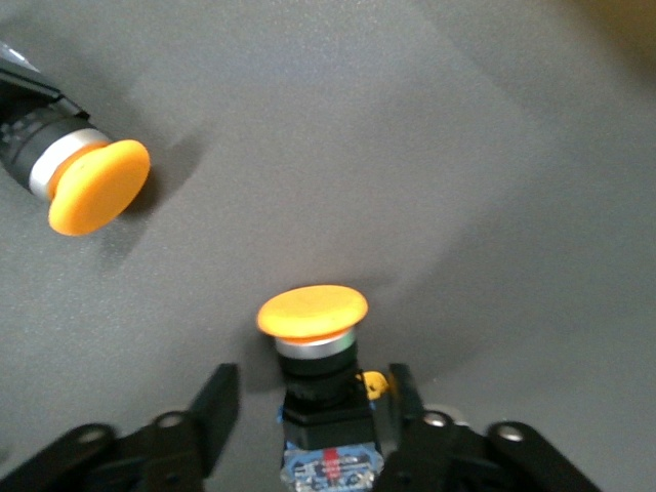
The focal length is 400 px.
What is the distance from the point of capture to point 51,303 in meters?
0.158

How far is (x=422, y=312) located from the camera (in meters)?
0.166

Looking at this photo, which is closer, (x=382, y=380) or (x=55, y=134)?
(x=55, y=134)

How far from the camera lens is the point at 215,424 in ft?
0.429

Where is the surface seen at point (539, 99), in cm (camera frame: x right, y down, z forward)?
(8.3, -5.8, 15.6)

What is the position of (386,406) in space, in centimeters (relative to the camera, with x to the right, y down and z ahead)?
(2.4, 6.8, 17.0)

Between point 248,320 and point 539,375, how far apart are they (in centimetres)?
12.8

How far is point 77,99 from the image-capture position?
148 millimetres

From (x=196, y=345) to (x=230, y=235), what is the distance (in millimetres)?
48

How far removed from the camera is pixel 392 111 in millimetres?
154

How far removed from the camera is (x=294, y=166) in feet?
0.509

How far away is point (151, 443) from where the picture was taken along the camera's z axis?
10.4cm

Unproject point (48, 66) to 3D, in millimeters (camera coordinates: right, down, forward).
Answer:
(-105, -67, 146)

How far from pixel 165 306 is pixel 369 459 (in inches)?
3.89

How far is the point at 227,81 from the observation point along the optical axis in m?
0.149

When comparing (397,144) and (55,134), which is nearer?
(55,134)

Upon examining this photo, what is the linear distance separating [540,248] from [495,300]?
0.029m

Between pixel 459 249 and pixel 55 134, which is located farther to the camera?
pixel 459 249

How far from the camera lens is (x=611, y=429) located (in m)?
0.178

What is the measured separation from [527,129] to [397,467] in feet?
0.443

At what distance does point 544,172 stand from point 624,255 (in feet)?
0.168
